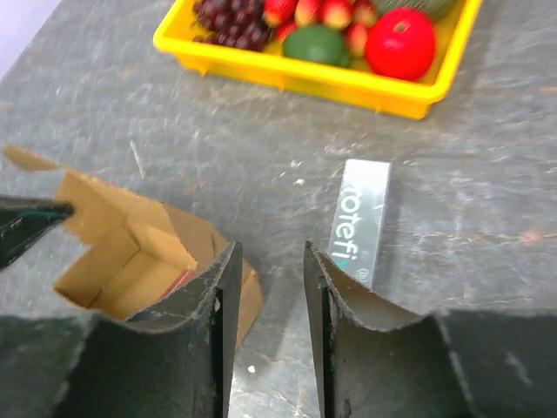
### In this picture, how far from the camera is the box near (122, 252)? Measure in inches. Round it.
about 15 inches

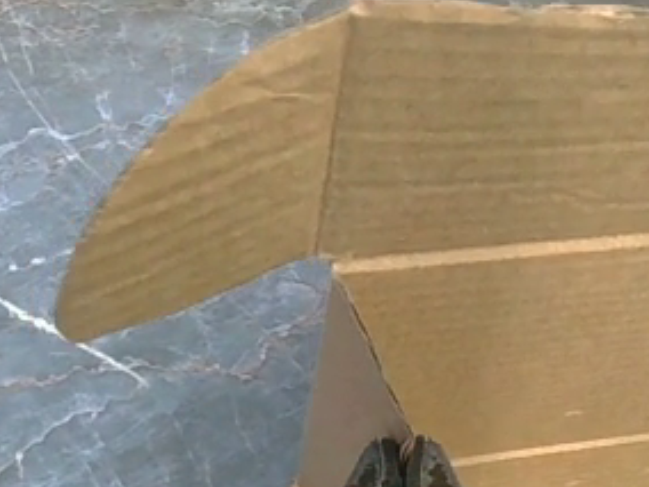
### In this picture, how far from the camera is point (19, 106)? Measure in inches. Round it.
about 12 inches

